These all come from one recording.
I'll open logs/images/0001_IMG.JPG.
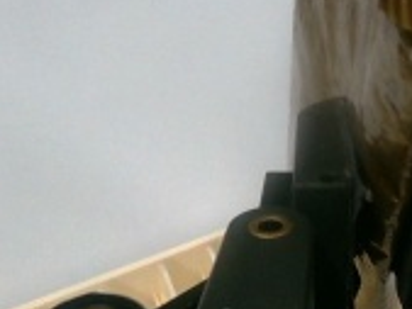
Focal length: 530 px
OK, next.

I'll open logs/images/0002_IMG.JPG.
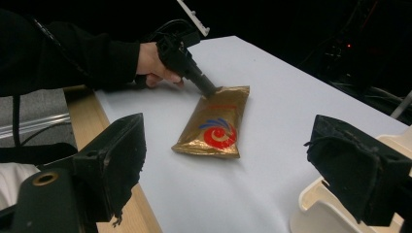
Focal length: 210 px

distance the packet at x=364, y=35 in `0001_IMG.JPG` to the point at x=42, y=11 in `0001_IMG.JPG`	0.365 metres
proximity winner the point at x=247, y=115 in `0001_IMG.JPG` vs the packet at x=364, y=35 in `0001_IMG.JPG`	The packet at x=364, y=35 in `0001_IMG.JPG`
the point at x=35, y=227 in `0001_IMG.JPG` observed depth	0.316 metres
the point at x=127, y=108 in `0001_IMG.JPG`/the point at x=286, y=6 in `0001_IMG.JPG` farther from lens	The point at x=286, y=6 in `0001_IMG.JPG`
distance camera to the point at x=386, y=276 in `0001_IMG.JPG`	0.084 metres
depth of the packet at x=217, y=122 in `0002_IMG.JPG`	0.324 metres
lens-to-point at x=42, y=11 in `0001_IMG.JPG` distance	0.404 metres
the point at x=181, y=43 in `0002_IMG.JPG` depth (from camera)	0.360 metres
